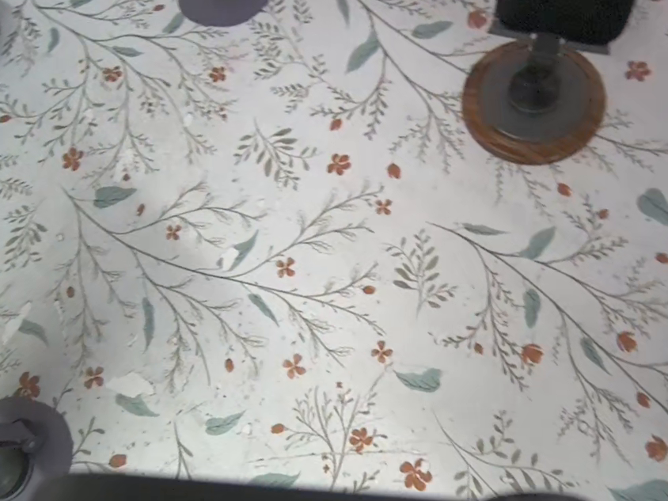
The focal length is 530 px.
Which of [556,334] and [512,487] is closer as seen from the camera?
[512,487]

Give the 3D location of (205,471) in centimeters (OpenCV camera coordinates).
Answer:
(-7.6, 12.3, 31.0)

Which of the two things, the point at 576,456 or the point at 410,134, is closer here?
the point at 576,456

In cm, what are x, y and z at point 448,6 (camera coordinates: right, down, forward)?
(8.8, -17.3, 41.2)

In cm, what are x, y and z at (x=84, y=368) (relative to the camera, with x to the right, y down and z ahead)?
(-16.3, 7.3, 34.9)

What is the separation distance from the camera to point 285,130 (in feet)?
1.29

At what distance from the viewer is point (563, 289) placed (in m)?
0.32

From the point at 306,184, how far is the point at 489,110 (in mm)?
133

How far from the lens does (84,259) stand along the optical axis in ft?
1.25

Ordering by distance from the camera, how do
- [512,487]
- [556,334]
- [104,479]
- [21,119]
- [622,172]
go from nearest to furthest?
[104,479]
[512,487]
[556,334]
[622,172]
[21,119]

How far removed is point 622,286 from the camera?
12.25 inches

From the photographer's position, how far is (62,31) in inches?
18.49

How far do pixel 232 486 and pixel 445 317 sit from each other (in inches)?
10.96

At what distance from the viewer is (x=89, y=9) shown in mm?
474

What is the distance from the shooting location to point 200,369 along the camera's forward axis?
0.34m

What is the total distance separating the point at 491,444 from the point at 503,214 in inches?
5.31

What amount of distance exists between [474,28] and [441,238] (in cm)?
16.2

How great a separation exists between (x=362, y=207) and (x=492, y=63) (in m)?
0.13

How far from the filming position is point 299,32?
426 mm

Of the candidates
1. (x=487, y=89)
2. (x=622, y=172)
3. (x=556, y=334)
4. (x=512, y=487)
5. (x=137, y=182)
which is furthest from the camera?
(x=137, y=182)

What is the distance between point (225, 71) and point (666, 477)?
38.7cm

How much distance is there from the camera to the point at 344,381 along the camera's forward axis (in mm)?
317

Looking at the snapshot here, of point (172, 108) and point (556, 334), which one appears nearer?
point (556, 334)
